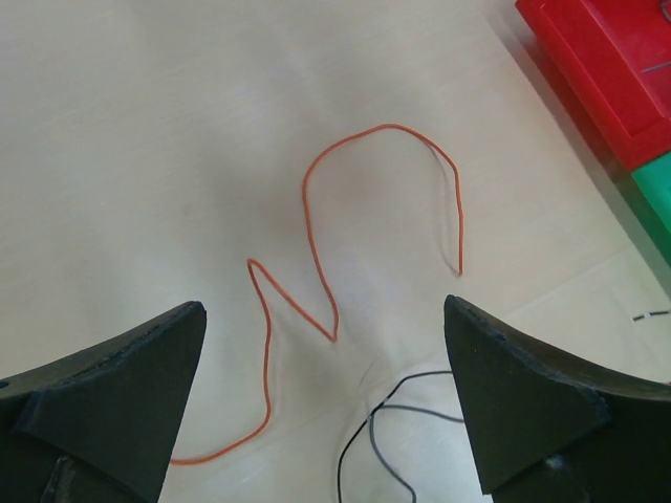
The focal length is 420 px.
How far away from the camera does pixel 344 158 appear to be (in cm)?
25.0

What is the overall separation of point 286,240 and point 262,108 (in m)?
0.086

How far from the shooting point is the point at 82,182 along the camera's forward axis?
24.3 centimetres

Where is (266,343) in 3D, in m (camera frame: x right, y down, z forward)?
(-0.039, 0.049, 0.227)

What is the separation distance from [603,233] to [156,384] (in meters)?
0.251

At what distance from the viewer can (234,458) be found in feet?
0.706

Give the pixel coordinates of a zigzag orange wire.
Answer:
(307,210)

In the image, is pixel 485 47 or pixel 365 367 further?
pixel 485 47

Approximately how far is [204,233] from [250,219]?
2.7 centimetres

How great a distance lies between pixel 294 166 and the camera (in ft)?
0.814

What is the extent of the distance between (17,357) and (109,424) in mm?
186

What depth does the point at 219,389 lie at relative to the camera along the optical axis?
0.222 meters

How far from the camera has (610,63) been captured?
0.220m

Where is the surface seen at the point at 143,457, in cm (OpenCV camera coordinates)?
(-4.8, 5.0, 10.1)

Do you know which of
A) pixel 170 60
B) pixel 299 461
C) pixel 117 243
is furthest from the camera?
pixel 170 60

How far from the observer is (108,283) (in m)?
0.232

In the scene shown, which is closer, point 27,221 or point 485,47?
point 27,221

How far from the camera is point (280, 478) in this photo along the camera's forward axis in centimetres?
21.4

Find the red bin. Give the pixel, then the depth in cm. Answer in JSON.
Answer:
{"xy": [608, 63], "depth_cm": 22.1}
